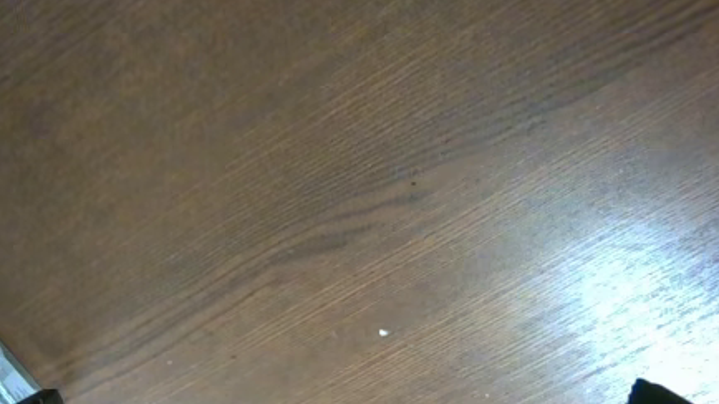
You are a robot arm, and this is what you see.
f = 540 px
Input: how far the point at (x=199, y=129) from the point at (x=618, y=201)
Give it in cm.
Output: 23.7 cm
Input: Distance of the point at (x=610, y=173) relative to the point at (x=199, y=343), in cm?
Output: 25.7 cm
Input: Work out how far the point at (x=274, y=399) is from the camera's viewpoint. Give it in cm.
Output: 32.6 cm
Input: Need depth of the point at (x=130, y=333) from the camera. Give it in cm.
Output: 31.3 cm
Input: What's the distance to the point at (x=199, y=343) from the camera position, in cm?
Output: 31.6 cm
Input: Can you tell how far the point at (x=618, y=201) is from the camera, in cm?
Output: 31.1 cm
